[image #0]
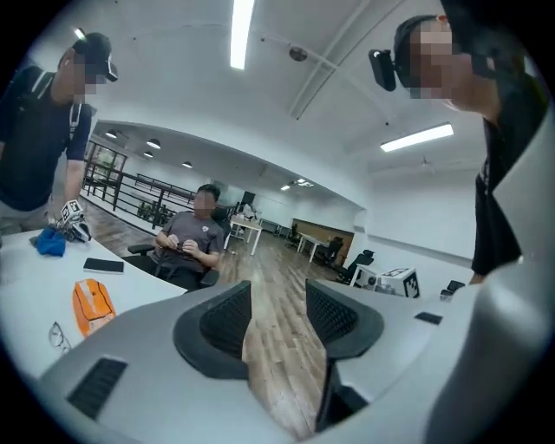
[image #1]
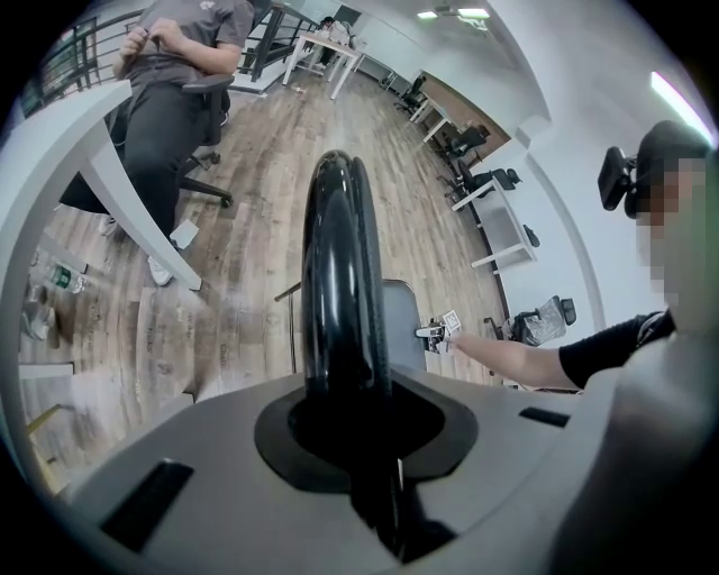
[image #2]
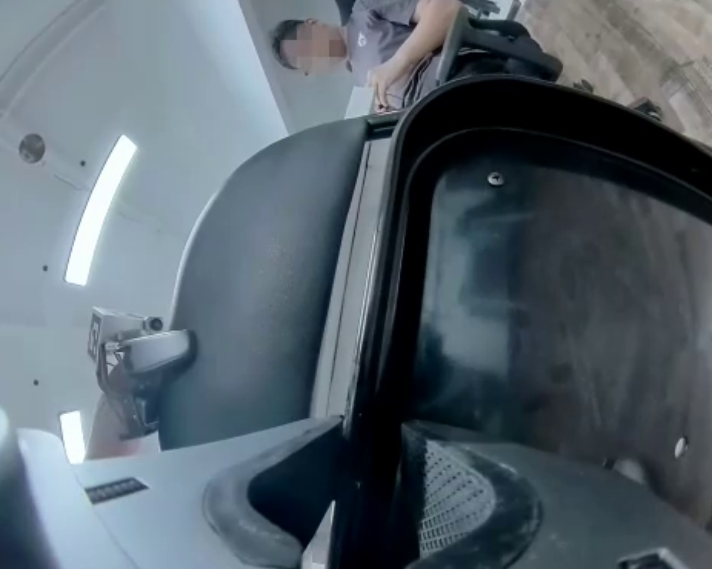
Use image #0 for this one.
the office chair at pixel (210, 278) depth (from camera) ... 2.4 ft
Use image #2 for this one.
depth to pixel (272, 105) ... 7.5 ft
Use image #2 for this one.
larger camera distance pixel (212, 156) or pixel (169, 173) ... pixel (212, 156)
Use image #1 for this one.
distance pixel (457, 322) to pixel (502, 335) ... 5.6 ft
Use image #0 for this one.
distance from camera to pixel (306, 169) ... 8.6 ft
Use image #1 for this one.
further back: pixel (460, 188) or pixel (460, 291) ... pixel (460, 188)
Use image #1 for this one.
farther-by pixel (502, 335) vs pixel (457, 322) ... 3.3 ft
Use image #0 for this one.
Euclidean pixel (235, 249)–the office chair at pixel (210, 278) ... 8.4 ft
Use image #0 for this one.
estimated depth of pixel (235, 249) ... 10.4 ft
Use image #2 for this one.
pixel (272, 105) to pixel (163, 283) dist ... 8.6 ft
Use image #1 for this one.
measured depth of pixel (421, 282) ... 4.3 ft
